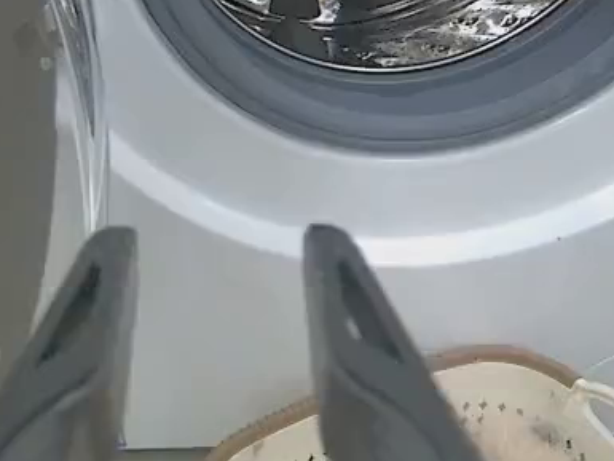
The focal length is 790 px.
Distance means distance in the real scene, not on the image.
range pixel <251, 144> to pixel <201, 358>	0.187 metres
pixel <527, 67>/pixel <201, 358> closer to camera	pixel <527, 67>
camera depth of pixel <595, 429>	0.569 metres
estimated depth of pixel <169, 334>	0.581 metres
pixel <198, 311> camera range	0.567 metres
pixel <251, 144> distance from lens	0.504 metres
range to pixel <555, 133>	0.509 metres
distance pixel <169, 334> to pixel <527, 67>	0.312 metres
